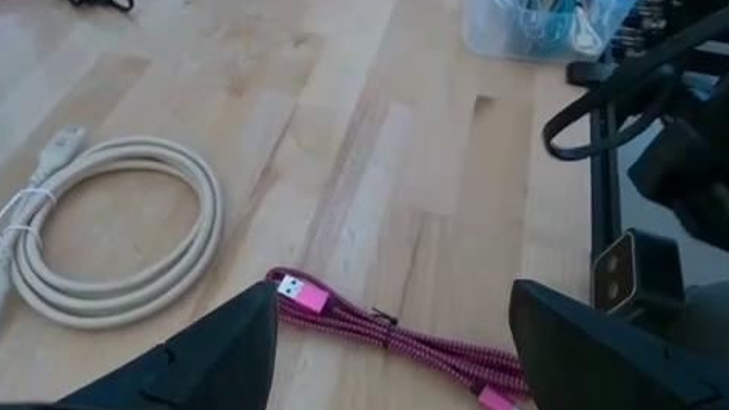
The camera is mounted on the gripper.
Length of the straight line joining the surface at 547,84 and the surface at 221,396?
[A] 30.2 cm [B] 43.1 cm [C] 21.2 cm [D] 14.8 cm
[B]
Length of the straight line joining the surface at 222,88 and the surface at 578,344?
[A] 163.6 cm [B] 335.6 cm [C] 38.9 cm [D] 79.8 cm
[C]
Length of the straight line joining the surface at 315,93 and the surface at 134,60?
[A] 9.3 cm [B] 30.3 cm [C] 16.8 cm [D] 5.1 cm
[C]
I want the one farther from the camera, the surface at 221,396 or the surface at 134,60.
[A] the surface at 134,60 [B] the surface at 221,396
[A]
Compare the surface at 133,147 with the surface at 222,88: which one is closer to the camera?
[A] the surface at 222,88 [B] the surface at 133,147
[B]
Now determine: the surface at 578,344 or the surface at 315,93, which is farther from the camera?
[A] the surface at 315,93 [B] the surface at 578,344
[A]
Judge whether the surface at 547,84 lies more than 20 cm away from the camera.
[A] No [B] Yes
[B]
